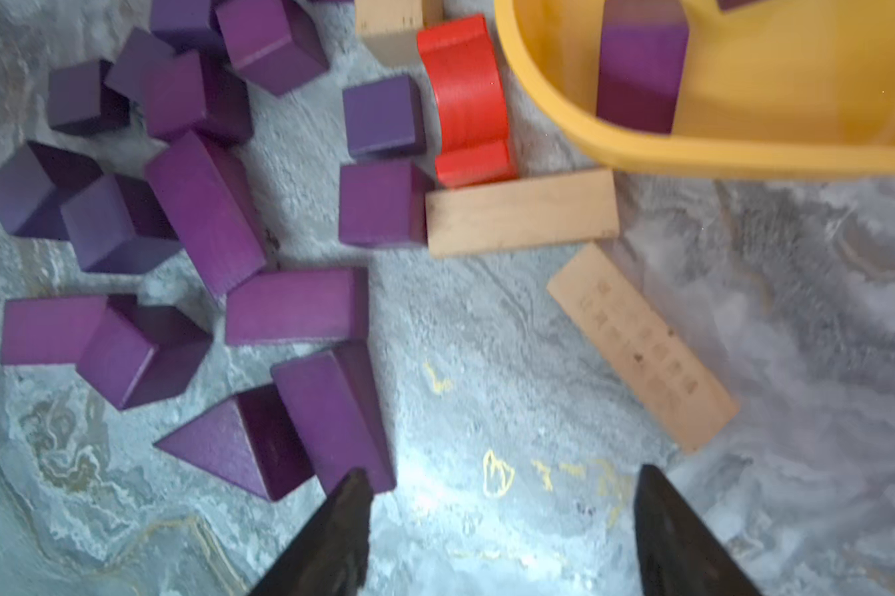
The along-axis distance from the fingertips to the long purple brick near (288, 305) works out to 94 millimeters.
Horizontally, the long purple brick near (288, 305) is offset from the gripper to the left.
